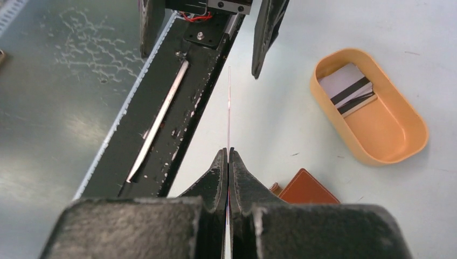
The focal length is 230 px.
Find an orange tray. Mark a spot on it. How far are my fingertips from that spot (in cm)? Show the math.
Where the fingertips would meet: at (228, 156), depth ≈ 14.9 cm
Orange tray: at (383, 131), depth ≈ 37.0 cm
Ahead = object depth - fingertip depth = 37.0 - 14.9 = 22.1 cm
Right of the fingertips ≈ 24.7 cm
Down from the fingertips ≈ -1.3 cm
Straight-line distance = √(ahead² + right² + down²) = √(22.1² + 24.7² + (-1.3)²) = 33.2 cm
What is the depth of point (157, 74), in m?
0.430
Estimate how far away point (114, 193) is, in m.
0.367
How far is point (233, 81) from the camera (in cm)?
42.1
